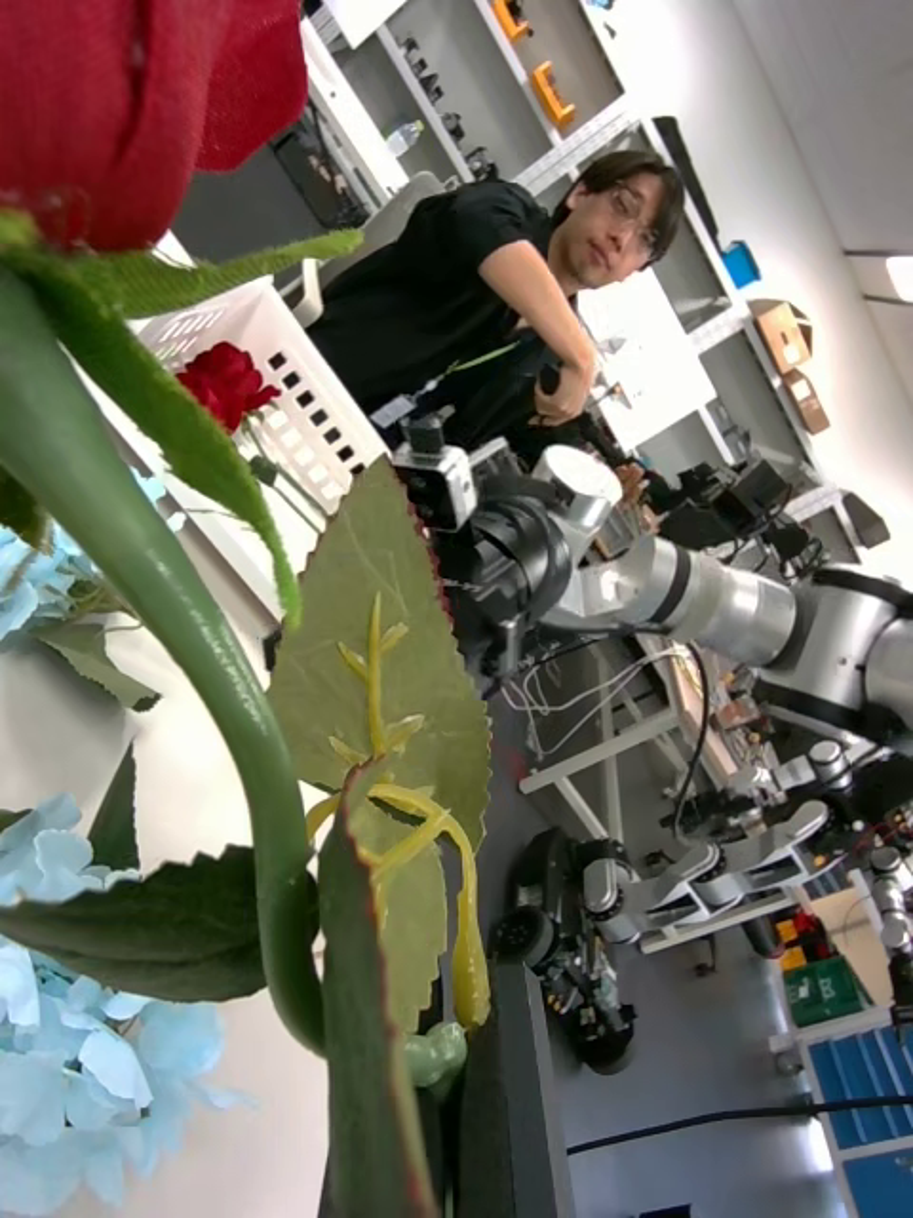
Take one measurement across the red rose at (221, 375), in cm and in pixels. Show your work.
True size ≈ 7.4 cm
Opposite edges: (202, 352), (251, 412)
Size in pixels = √((251 − 202)² + (412 − 352)²) = 77 px
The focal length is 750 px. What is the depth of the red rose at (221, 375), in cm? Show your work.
Distance = focal length × true size / size in pixels = 750 × 7.4 / 77 = 72.1 cm
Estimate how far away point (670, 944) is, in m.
3.25
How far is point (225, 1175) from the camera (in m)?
0.41
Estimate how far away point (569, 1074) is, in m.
2.24
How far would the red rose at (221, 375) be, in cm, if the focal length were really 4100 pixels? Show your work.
Distance = focal length × true size / size in pixels = 4100 × 7.4 / 77 = 394.0 cm
